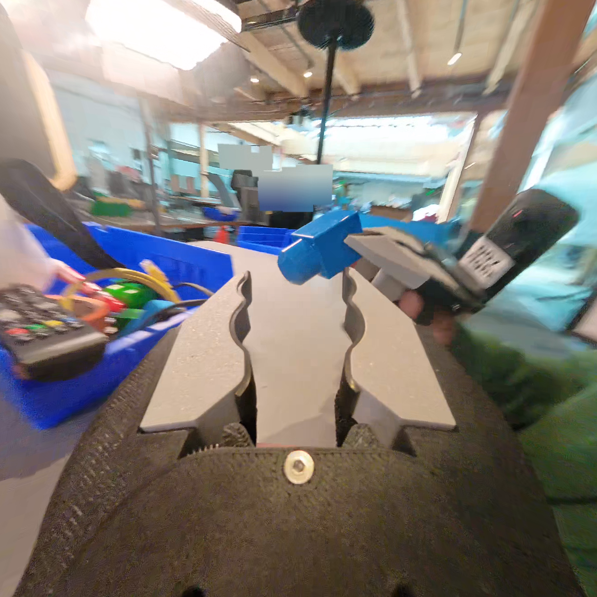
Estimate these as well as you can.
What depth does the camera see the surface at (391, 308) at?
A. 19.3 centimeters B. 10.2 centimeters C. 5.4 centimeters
B
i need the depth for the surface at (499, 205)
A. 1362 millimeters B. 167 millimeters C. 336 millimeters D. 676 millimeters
A
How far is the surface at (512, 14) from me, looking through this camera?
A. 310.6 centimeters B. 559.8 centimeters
A
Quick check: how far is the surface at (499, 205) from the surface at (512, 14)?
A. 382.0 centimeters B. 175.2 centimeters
A
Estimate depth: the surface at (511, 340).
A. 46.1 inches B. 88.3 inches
B
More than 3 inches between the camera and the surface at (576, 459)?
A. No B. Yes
B
